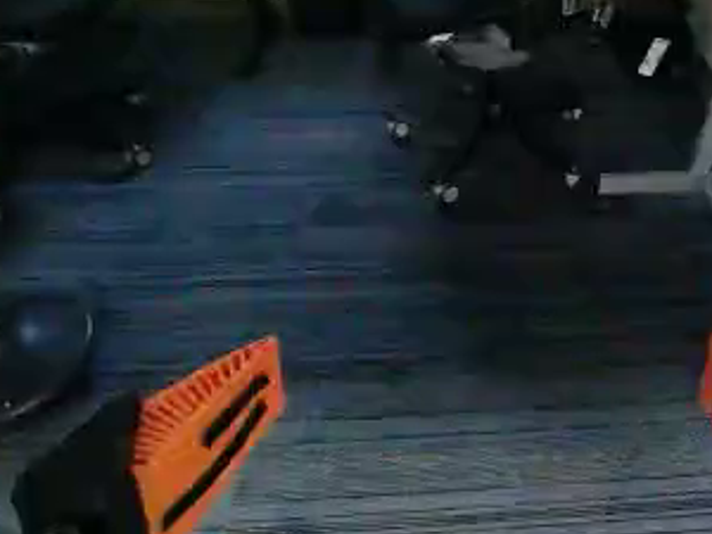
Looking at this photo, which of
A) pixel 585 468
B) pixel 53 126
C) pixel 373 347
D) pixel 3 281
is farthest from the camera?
pixel 53 126

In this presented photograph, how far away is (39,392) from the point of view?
121.1 cm

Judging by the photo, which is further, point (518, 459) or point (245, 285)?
point (245, 285)

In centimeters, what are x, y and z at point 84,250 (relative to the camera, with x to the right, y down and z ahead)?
(-66.3, -5.0, 160.7)

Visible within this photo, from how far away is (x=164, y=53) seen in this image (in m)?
2.422

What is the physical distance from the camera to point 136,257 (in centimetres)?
156.3

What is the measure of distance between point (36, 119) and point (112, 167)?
1.205 ft

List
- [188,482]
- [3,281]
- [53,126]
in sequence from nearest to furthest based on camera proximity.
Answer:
[188,482], [3,281], [53,126]

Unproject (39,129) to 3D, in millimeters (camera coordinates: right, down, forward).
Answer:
(-978, -447, 2019)

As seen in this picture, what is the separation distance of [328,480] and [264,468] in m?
0.120

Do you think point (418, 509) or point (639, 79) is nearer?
point (418, 509)

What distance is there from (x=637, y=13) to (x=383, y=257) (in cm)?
142.8

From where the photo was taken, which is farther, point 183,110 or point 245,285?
point 183,110

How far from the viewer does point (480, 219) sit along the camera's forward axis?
1.485 m

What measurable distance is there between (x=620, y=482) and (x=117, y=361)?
3.373 ft

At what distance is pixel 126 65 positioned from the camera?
233.5 centimetres

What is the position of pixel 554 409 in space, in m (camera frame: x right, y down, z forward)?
(0.384, 0.278, 1.077)

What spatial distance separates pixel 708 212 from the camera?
1370mm

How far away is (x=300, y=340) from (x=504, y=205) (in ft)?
2.123

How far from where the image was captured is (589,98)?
186.8 centimetres

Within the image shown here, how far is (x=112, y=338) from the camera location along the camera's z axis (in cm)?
137.7

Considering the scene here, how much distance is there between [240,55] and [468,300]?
1.571 m

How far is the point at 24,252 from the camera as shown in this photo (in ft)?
5.336
